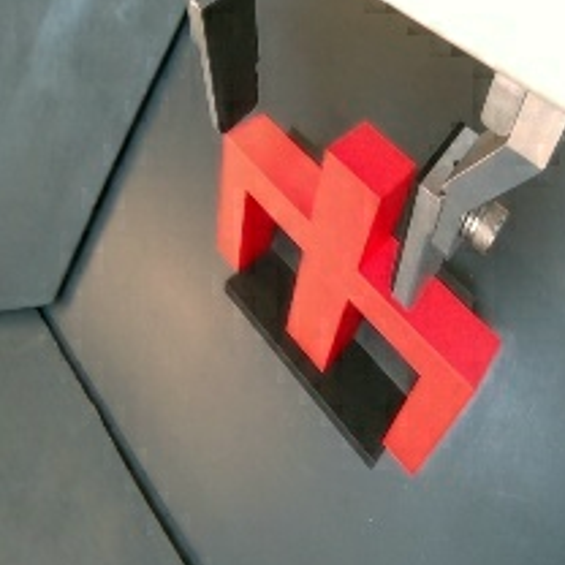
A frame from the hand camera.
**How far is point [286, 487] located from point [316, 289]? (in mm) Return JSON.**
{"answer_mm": 120}

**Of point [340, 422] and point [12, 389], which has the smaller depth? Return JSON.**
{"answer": "point [340, 422]"}

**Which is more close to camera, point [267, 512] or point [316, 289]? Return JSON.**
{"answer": "point [316, 289]"}

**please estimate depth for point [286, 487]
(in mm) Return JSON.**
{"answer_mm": 285}

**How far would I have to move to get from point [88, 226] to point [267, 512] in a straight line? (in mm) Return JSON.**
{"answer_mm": 236}

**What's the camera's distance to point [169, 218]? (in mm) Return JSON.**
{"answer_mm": 335}

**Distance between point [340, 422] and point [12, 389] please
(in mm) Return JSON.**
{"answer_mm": 280}

